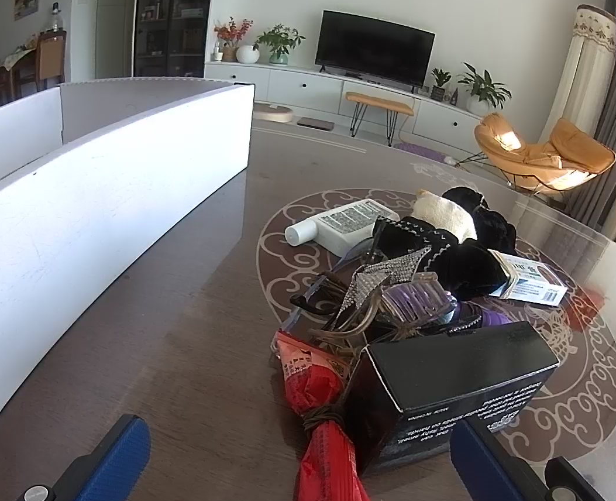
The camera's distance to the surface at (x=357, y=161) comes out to 0.50 m.
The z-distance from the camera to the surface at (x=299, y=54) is 2.72 m.
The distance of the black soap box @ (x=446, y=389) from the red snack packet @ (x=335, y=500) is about 0.06 m.
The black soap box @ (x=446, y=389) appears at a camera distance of 0.12 m.
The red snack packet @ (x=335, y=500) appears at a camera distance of 0.11 m.
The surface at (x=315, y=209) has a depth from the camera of 0.35 m.
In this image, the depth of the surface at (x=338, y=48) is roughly 2.61 m.
